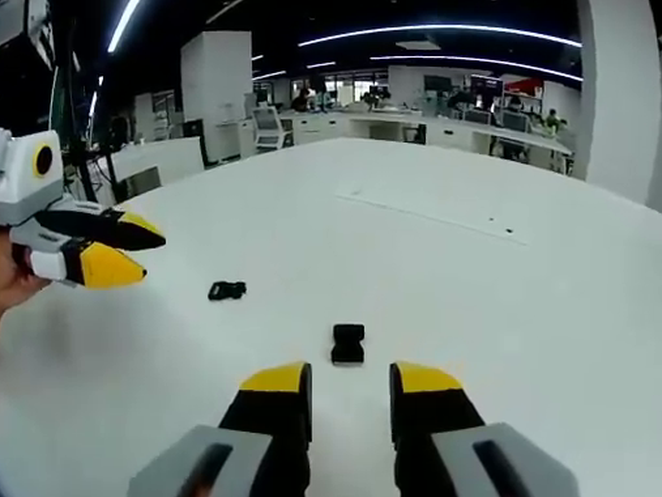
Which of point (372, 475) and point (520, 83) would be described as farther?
point (520, 83)

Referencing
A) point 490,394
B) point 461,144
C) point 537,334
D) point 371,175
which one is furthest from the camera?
point 461,144

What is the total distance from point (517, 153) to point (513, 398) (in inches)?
176.28

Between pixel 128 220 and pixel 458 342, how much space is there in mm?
273

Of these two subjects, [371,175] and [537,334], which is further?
[371,175]

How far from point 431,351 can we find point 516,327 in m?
0.071

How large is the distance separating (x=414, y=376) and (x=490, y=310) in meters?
0.128

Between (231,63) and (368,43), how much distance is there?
2.649m

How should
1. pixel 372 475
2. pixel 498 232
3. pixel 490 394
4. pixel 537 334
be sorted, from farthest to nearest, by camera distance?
pixel 498 232 → pixel 537 334 → pixel 490 394 → pixel 372 475

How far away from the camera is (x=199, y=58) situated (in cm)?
351.8

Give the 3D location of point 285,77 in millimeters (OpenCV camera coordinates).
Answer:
(-1022, -3540, 4893)

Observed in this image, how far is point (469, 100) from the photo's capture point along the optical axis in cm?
366.0

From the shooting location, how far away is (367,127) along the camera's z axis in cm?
271.2

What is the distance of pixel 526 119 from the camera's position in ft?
8.720

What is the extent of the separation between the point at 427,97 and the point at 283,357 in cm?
529.3

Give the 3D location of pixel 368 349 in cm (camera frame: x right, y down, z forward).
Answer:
(2.3, 6.4, 16.5)

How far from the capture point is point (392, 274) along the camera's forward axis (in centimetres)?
23.2

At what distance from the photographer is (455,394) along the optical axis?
0.075 meters

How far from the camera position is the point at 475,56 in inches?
151.64

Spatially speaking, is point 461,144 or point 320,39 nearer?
point 461,144

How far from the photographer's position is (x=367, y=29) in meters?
3.690

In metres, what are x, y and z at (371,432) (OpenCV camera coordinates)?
(0.019, 0.093, 0.116)

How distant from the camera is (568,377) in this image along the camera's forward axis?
11.3 centimetres
